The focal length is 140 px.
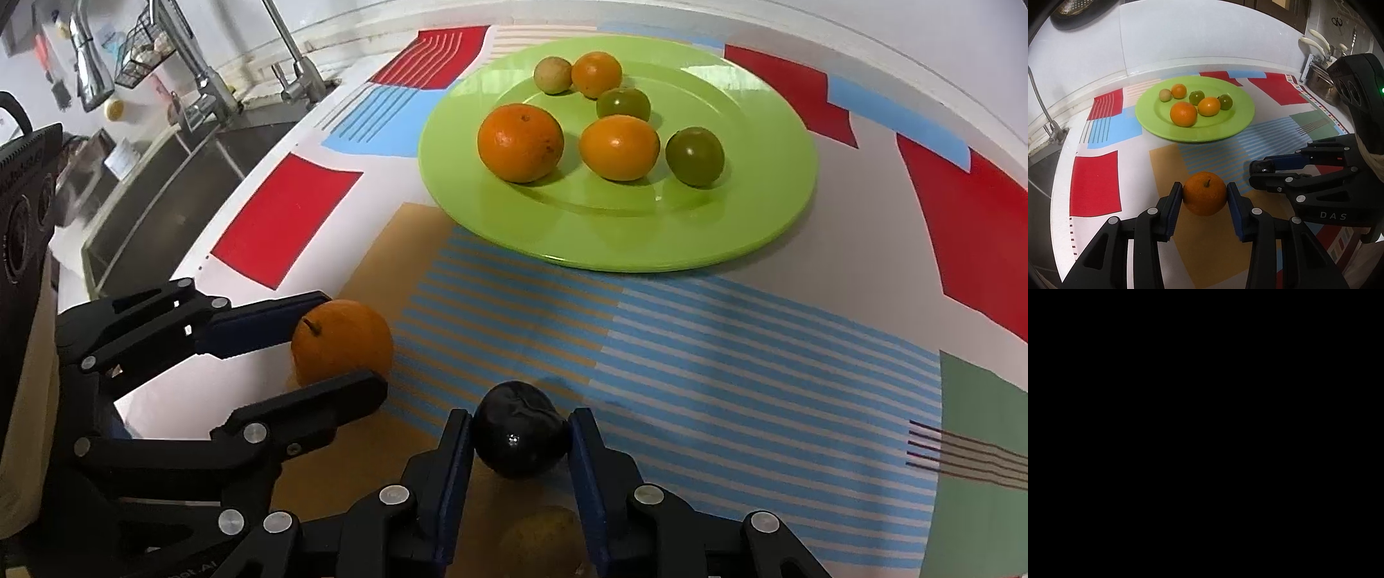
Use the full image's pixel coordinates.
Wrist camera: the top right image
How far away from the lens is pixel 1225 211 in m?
0.135

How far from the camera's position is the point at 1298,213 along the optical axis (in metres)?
0.069

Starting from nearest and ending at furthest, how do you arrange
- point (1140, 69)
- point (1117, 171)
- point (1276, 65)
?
point (1117, 171)
point (1140, 69)
point (1276, 65)

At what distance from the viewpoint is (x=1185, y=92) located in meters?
0.251

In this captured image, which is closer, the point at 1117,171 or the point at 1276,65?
the point at 1117,171

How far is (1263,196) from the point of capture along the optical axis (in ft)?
0.481

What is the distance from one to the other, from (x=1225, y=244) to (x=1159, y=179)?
0.343 ft

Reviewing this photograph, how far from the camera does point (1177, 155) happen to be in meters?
0.178

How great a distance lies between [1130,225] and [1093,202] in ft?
0.361

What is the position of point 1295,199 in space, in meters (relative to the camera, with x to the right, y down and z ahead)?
(0.064, 0.034, 0.077)

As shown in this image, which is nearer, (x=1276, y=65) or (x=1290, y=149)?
(x=1290, y=149)

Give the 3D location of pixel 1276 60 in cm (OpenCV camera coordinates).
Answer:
(27.8, -34.9, 38.5)

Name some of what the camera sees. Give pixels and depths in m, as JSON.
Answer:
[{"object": "orange", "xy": [1204, 192], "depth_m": 0.102}]

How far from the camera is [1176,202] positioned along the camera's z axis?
0.095 metres

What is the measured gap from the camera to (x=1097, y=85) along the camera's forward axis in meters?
0.241

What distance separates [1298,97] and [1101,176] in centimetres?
52.9

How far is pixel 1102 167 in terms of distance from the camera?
0.506 feet

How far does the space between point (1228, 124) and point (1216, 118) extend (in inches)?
1.19
